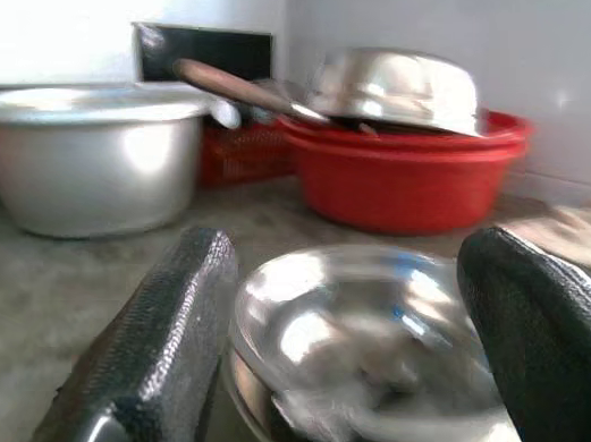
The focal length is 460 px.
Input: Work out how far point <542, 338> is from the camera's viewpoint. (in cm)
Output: 6.9 cm
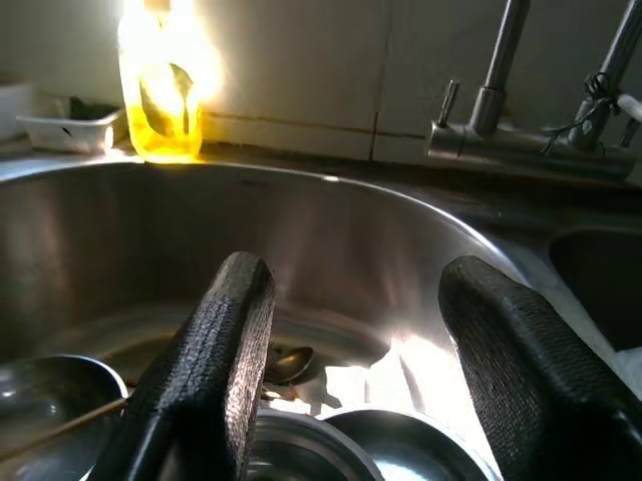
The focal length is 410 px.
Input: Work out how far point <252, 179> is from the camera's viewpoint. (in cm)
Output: 43.6 cm
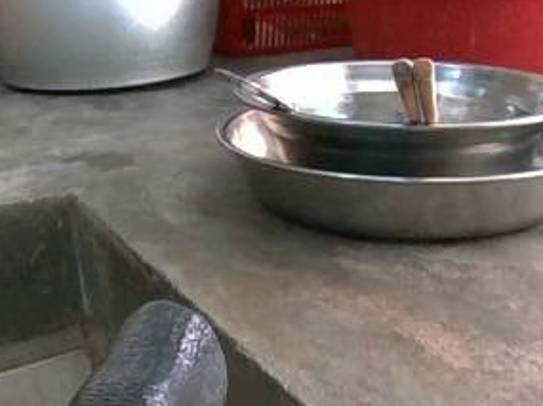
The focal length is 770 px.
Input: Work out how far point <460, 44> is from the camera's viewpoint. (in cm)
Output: 58.6 cm
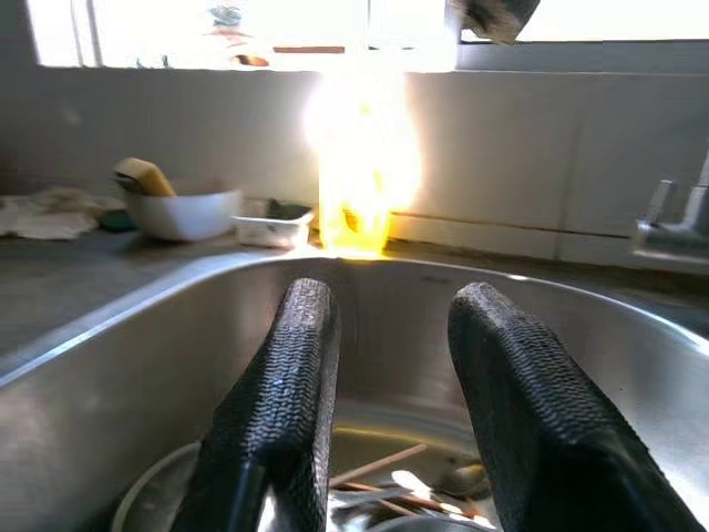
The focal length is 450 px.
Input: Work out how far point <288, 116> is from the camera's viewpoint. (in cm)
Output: 55.2 cm
